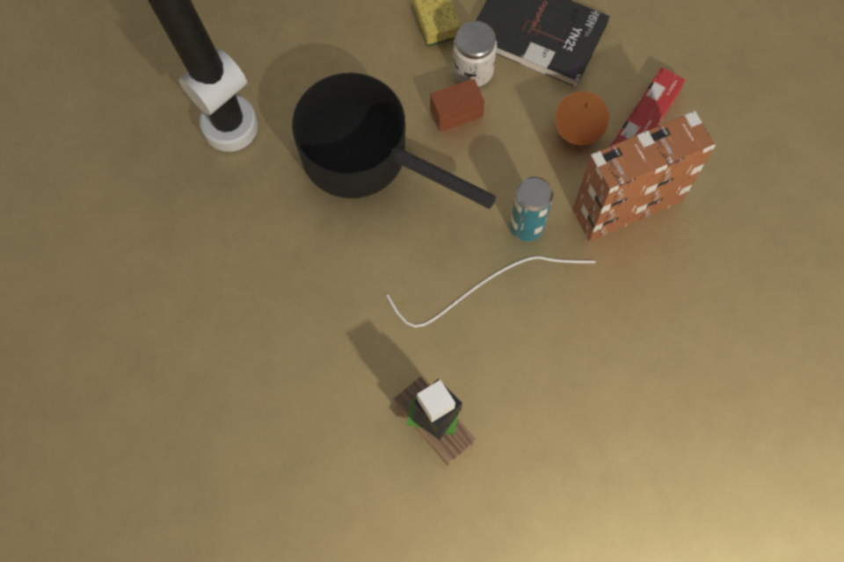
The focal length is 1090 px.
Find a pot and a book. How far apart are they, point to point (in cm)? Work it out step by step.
Pot: pixel (361, 140), depth ~ 171.9 cm
Book: pixel (546, 34), depth ~ 175.9 cm
Offset across the image ~ 34.4 cm
Depth offset = 175.9 - 171.9 = 4.0 cm
Total distance = sqrt(offset across the image**2 + depth offset**2) = sqrt(34.4**2 + 4.0**2) = 34.6 cm
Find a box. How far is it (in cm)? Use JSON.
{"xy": [641, 175], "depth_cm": 148.1}
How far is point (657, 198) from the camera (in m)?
1.614
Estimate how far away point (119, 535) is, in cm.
153.3
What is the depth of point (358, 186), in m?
1.647
